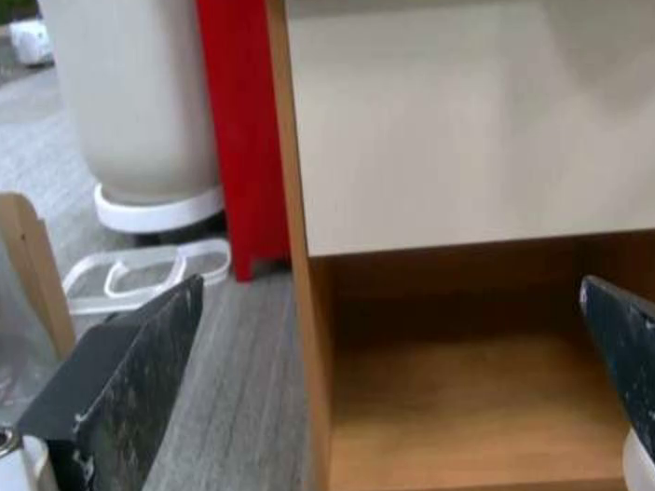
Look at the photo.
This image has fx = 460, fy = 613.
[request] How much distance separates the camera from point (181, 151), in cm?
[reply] 97.9cm
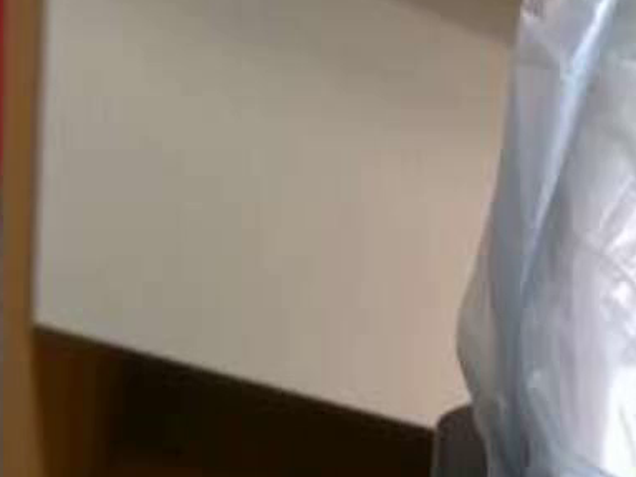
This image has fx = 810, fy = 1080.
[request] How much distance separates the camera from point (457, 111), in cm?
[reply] 29.4cm
